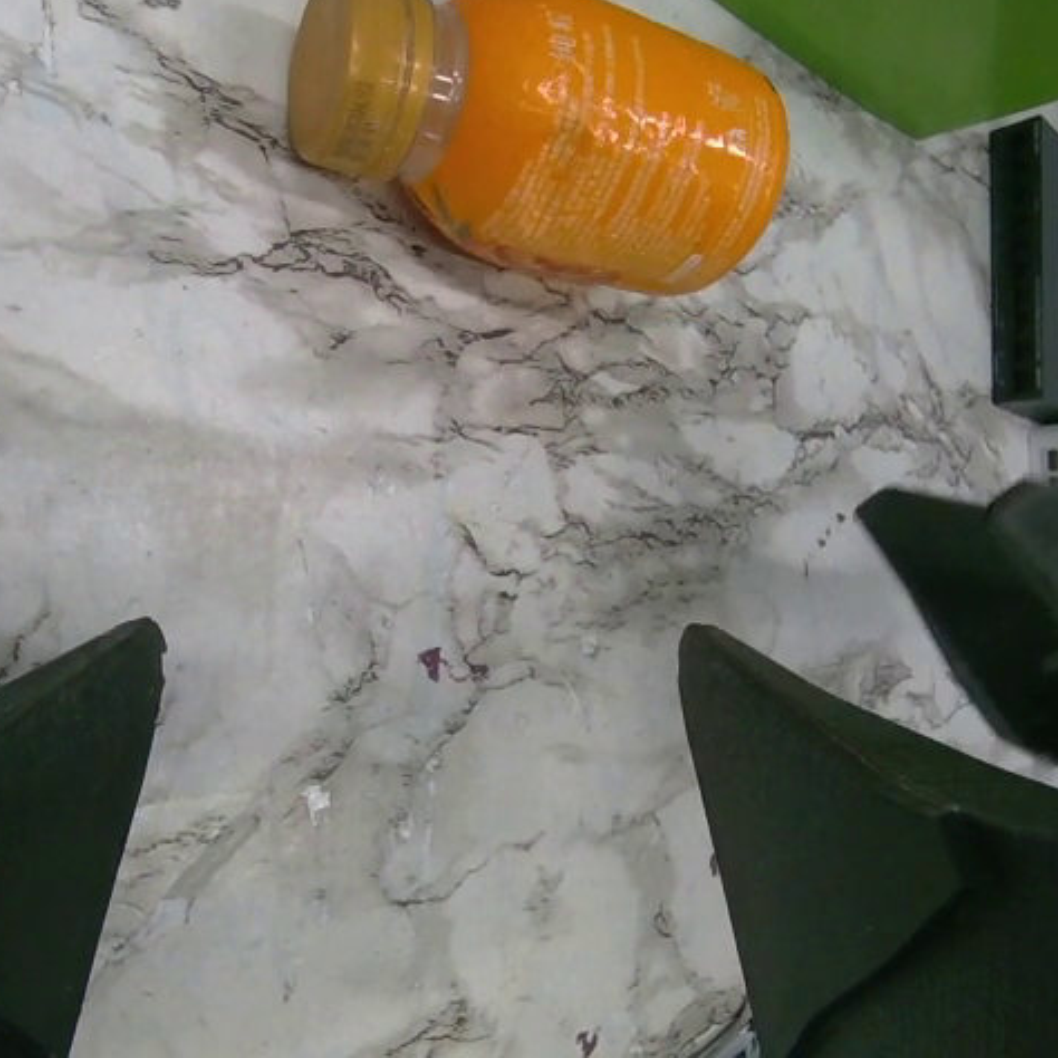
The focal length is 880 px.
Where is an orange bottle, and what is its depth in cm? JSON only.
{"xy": [576, 141], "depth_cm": 19.2}
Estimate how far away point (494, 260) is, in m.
0.227
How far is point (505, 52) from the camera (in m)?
0.182
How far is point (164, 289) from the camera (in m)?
0.186
